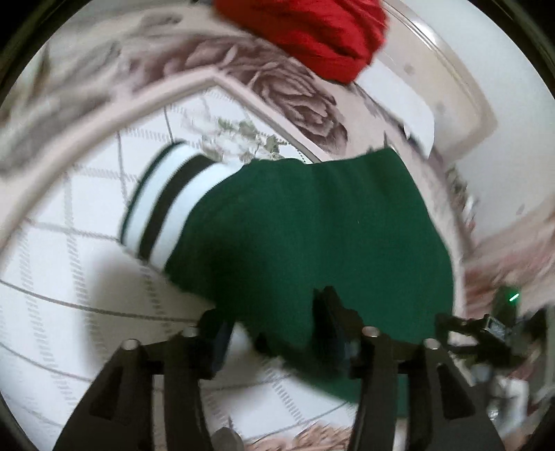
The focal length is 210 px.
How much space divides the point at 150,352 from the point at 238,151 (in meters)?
0.227

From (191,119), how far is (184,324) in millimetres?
230

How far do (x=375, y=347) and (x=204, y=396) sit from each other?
0.124 m

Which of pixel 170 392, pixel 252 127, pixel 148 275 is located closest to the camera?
pixel 170 392

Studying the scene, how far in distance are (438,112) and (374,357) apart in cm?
130.6

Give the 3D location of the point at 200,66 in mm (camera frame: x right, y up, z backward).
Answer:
(-147, 310, -273)

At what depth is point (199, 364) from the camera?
0.067m

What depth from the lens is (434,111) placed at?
773 millimetres

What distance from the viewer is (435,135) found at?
866 millimetres

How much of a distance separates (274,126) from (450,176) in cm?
131.4

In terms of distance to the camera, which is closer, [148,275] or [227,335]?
[227,335]

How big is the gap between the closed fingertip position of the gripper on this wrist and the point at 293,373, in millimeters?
89

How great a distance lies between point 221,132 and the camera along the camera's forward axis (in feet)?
0.769

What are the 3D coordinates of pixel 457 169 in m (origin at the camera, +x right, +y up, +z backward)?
(1.112, 0.419, -0.936)

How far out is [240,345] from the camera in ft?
0.469

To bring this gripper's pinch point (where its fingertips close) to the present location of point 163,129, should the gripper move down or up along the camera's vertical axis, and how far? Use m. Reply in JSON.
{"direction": "up", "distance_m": 0.155}

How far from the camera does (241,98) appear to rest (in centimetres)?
28.4

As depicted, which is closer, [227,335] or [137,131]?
[227,335]

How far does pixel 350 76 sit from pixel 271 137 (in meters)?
0.479

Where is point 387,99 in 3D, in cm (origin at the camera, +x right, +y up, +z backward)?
(46.0, 58.6, -68.4)

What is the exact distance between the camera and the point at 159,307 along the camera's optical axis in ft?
0.395

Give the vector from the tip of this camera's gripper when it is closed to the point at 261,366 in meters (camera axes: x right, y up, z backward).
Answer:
(-0.015, -0.069, -0.014)

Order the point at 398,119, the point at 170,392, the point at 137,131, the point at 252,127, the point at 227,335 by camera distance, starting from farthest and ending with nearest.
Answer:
the point at 398,119 → the point at 252,127 → the point at 137,131 → the point at 227,335 → the point at 170,392

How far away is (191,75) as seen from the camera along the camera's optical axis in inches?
9.88

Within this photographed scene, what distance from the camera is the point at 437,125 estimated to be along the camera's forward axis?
2.692 ft

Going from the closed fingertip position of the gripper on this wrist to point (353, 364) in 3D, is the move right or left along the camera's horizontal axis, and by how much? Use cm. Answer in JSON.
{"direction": "right", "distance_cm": 2.9}

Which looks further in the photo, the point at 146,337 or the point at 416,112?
the point at 416,112
